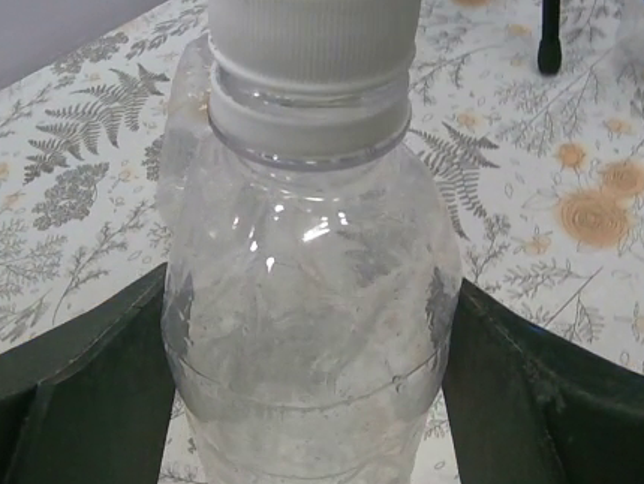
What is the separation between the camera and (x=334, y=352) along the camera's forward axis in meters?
0.09

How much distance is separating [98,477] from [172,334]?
0.03 metres

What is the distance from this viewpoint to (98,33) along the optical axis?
1.974 ft

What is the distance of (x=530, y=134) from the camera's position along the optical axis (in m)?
0.43

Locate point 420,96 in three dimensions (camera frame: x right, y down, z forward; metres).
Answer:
(0.080, -0.118, 0.473)

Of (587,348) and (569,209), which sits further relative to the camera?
(569,209)

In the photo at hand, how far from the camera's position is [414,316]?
0.320 feet

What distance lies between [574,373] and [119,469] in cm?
7.5

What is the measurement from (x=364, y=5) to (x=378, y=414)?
69 millimetres

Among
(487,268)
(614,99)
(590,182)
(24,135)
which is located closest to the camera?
(487,268)

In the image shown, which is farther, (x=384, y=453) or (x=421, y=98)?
(x=421, y=98)

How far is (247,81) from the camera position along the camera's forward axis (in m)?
0.08

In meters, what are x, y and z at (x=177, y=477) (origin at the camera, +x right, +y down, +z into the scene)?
(-0.082, 0.132, 0.337)

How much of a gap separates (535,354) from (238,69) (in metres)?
0.06

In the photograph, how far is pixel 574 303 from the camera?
1.174 feet

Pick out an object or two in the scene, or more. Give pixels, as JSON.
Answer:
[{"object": "small clear plastic bottle", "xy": [300, 221]}]

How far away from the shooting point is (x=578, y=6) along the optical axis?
0.51m

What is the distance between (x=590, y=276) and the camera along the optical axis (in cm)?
36.6
